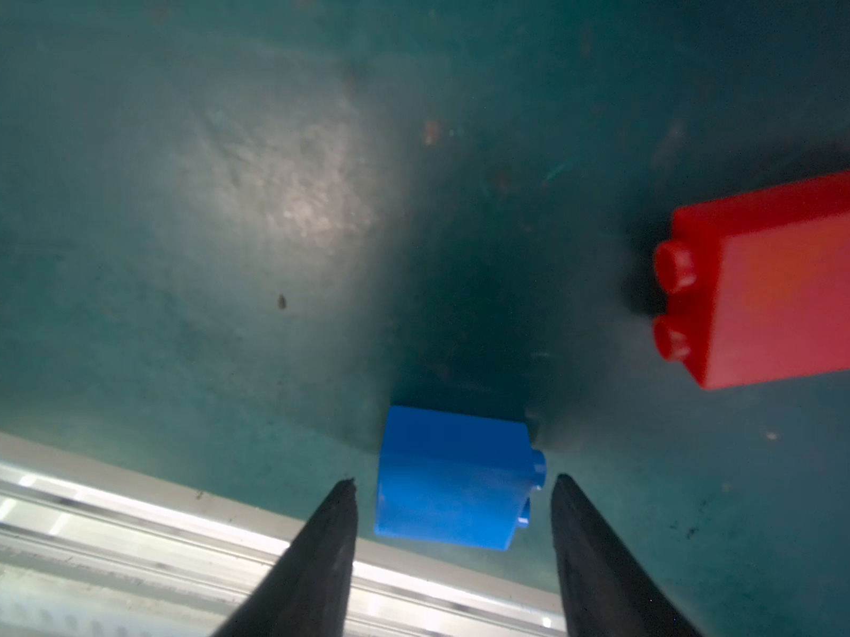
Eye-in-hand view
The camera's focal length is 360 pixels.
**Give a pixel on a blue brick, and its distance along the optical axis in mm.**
(447, 497), 93 mm

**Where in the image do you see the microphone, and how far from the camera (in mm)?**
I can't find the microphone in this picture.

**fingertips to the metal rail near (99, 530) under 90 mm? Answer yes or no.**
no

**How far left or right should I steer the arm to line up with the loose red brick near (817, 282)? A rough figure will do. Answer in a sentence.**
I need to move sideways to line up with the loose red brick near (817, 282), and the move is 69 mm to the right.

